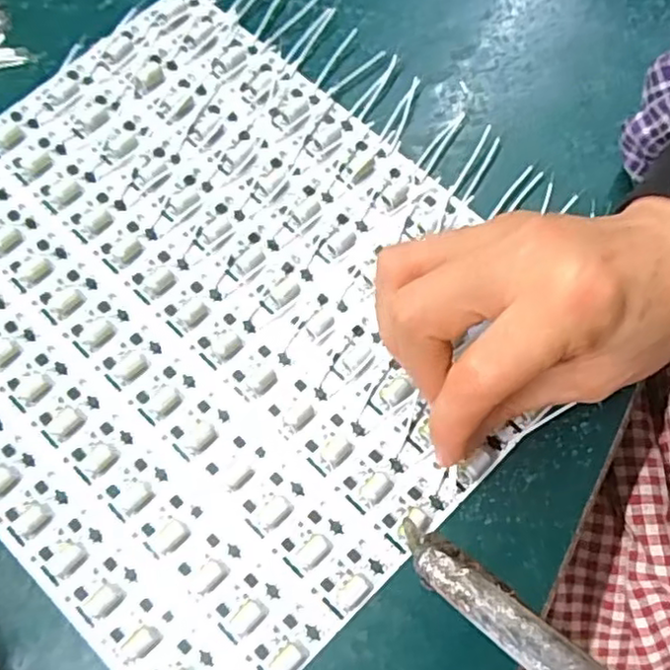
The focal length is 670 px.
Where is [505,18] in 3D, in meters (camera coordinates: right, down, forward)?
(0.089, -0.158, 0.362)

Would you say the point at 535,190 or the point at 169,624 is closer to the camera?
the point at 169,624

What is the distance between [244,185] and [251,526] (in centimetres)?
16.1

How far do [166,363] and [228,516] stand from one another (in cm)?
7.3

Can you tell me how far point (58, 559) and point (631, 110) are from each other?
0.328 metres

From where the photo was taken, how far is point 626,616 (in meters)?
0.314

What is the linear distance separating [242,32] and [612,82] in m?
0.188

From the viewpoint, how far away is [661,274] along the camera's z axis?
8.55 inches

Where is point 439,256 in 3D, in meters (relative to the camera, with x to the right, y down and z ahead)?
(0.035, -0.025, 0.226)

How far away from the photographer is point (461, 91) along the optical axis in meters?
0.344

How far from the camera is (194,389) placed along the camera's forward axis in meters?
0.291

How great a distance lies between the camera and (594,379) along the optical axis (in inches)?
9.11

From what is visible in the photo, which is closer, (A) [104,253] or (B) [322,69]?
(A) [104,253]

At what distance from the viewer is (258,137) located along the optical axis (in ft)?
1.129

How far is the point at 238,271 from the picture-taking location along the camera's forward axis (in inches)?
12.29

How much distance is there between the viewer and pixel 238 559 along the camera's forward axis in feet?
0.850

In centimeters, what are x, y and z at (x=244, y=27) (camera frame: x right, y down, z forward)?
(-4.4, -15.4, 37.6)

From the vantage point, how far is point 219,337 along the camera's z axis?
0.983ft

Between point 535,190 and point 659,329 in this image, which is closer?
point 659,329

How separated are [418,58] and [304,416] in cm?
19.1

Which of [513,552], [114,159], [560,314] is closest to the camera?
[560,314]

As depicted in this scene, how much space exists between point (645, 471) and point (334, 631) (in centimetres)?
17.8

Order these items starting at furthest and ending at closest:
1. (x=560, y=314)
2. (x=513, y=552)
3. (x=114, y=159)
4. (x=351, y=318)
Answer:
(x=114, y=159), (x=351, y=318), (x=513, y=552), (x=560, y=314)
